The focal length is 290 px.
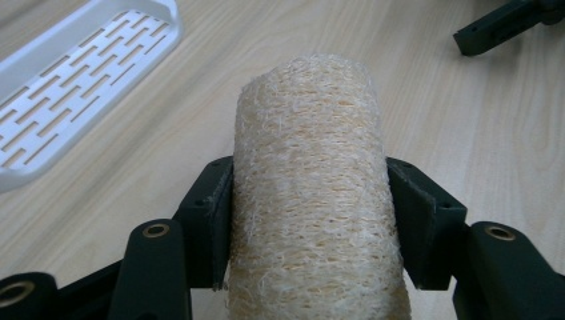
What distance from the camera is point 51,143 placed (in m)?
0.157

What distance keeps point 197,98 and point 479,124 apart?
173 mm

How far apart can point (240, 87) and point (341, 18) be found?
0.335 ft

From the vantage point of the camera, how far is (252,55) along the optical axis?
19.8 cm

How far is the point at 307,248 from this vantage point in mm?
55

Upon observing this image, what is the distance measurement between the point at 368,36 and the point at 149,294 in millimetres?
216

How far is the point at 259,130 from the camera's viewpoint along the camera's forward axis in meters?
0.070

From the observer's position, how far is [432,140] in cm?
16.8

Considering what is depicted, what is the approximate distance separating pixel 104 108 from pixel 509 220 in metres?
0.230

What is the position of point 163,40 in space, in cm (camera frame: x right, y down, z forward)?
(-8.0, -8.1, 19.6)

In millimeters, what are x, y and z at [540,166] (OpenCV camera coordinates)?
(145, 4, 160)

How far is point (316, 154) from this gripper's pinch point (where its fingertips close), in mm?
50

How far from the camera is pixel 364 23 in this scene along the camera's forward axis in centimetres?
21.8

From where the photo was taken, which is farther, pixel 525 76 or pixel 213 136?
pixel 525 76

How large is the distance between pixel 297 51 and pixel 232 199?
0.504 feet

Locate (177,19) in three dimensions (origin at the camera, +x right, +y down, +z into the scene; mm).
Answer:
(-71, -96, 197)

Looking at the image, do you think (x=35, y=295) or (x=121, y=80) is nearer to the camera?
(x=35, y=295)

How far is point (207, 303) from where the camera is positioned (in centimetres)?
12.1

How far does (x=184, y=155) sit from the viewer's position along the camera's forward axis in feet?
0.524

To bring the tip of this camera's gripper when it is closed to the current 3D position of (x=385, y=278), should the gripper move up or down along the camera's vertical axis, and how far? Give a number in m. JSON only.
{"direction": "down", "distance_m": 0.017}

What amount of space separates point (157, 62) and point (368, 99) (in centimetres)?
16.5

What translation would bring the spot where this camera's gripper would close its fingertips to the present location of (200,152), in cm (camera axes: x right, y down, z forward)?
(-5.6, -1.0, 4.8)

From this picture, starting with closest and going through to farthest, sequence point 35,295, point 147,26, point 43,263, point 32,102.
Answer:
point 35,295 → point 43,263 → point 32,102 → point 147,26

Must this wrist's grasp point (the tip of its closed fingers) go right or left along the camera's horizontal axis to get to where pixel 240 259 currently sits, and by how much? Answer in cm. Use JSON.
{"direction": "left", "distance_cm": 2.0}

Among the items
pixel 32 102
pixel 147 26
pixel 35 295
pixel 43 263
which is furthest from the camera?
pixel 147 26

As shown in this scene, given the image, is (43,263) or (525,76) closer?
(43,263)

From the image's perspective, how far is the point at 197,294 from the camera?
0.399 feet
